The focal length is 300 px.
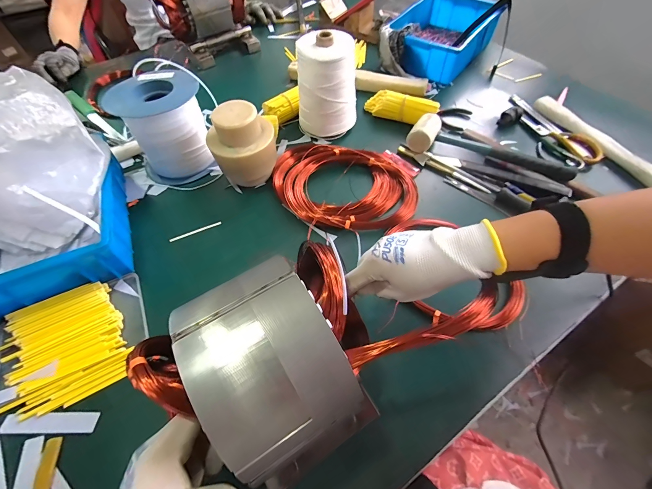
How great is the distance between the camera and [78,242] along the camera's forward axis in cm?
43.3

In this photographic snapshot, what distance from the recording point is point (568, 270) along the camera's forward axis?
0.880 feet

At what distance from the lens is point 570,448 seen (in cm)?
97.1

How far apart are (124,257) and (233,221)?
16.9 cm

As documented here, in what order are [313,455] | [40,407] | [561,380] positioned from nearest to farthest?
[313,455]
[40,407]
[561,380]

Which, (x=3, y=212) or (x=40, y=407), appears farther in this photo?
(x=3, y=212)

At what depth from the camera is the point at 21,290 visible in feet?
1.334

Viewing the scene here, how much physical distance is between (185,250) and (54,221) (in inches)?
6.81

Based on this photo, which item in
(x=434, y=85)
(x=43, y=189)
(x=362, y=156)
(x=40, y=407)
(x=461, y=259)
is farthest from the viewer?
(x=434, y=85)

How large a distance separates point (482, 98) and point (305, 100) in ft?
1.525

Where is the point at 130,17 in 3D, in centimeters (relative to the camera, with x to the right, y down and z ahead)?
(-70.1, -81.3, 108.5)

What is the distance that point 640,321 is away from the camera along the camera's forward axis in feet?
3.198

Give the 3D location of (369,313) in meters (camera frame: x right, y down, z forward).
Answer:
(0.059, 0.095, 0.420)

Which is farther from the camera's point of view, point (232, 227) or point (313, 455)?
point (232, 227)

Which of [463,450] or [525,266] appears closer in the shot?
[525,266]

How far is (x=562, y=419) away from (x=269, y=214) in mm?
1209

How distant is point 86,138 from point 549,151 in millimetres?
808

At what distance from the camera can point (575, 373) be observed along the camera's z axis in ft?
3.507

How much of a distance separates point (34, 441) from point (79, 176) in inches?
12.92

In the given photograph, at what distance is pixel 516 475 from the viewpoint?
42.1 cm

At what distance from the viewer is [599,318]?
104.5cm

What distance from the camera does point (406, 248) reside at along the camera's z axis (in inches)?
11.50

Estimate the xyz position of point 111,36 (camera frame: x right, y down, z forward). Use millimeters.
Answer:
(-871, -846, 1233)
